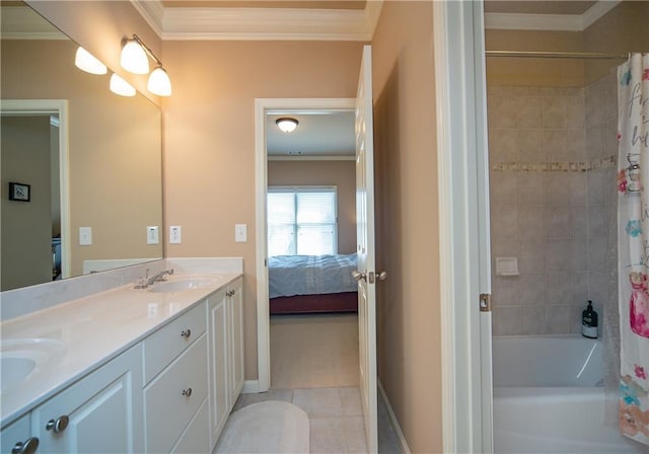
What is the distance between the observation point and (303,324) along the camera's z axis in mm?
3369

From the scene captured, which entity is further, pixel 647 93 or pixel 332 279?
pixel 332 279

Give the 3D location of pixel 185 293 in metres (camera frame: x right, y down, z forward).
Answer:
(-0.70, 0.33, 1.30)

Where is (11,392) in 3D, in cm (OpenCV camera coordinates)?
(-62, 33, 51)

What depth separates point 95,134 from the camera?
143cm

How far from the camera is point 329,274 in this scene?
3695 mm

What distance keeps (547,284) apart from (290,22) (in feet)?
8.57

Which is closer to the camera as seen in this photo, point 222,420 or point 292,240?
point 222,420

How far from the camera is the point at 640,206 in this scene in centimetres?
113

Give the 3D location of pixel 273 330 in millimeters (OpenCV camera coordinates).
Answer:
(-626, 1270, 3162)

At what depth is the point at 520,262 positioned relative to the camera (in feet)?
5.70

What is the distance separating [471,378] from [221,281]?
138 cm

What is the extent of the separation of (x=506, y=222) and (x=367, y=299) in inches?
45.3

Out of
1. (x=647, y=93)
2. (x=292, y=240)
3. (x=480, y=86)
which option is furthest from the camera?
(x=292, y=240)

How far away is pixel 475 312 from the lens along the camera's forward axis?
83 centimetres

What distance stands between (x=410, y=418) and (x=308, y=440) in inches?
23.8

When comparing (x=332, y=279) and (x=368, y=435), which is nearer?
(x=368, y=435)

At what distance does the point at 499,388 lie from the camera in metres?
1.24

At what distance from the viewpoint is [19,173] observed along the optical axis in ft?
3.34

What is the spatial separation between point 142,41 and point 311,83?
1.19 metres

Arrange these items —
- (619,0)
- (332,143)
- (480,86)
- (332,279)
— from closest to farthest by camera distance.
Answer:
(480,86), (619,0), (332,279), (332,143)

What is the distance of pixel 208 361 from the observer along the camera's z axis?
1308 mm

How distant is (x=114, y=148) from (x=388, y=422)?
7.79ft
